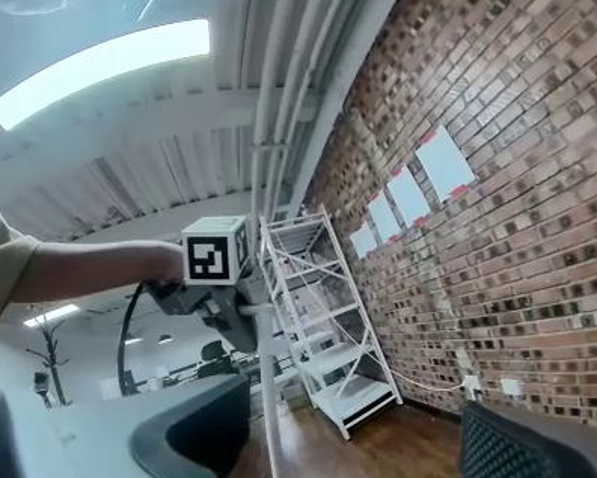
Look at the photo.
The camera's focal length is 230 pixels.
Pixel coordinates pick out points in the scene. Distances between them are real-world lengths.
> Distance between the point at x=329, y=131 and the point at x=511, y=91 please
roughly 1.40 m
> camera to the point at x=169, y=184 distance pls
roughly 2.63 m
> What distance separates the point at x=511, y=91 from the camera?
roughly 0.52 m
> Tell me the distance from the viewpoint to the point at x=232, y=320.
roughly 0.30 m
